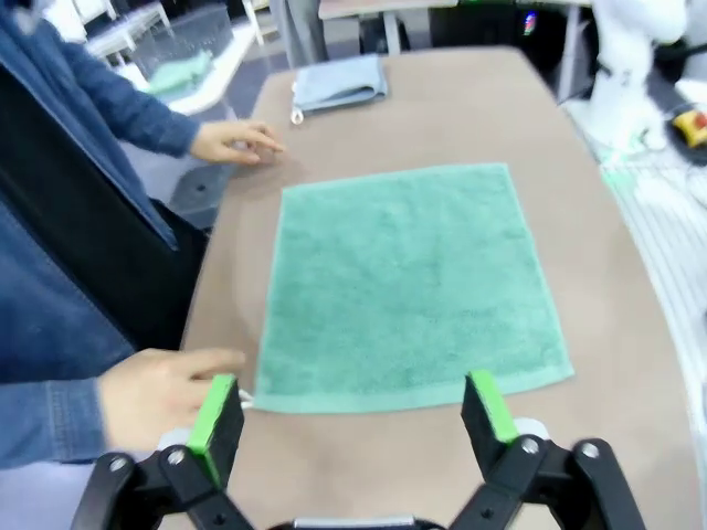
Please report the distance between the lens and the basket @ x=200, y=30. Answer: approx. 38.8 inches
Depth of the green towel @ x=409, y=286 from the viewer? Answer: approx. 18.4 inches
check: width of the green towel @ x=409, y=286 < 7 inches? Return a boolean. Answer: false
